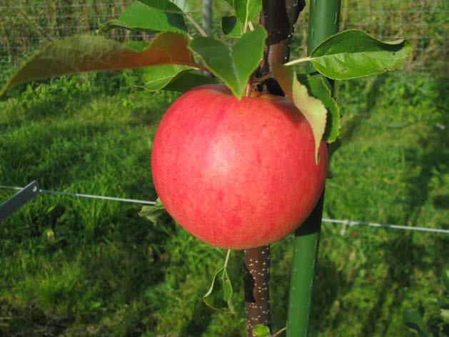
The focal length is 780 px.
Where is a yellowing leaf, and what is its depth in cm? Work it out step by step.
Position in the image: (303, 101)
Edges: (279, 63), (318, 159)
Apparent size = √((318 − 279)² + (159 − 63)²) = 104 px
Real size ≈ 4.7 cm
Depth = focal length × real size / apparent size = 780 × 4.7 / 104 = 35.2 cm
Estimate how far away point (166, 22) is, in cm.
42.2
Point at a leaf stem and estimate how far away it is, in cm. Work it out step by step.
Position in the image: (298, 61)
Edges: (284, 64), (312, 58)
Apparent size = √((312 − 284)² + (64 − 58)²) = 29 px
Real size ≈ 1.4 cm
Depth = focal length × real size / apparent size = 780 × 1.4 / 29 = 37.7 cm
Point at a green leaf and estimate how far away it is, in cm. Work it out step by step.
Position in the image: (357, 55)
Edges: (310, 58), (411, 51)
Apparent size = √((411 − 310)² + (58 − 51)²) = 101 px
Real size ≈ 4.9 cm
Depth = focal length × real size / apparent size = 780 × 4.9 / 101 = 37.8 cm
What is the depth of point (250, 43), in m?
0.333
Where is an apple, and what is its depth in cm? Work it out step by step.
Position in the image: (237, 166)
Edges: (155, 135), (318, 198)
Apparent size = √((318 − 155)² + (198 − 135)²) = 175 px
Real size ≈ 8.3 cm
Depth = focal length × real size / apparent size = 780 × 8.3 / 175 = 37.0 cm
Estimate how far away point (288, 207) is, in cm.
38.1
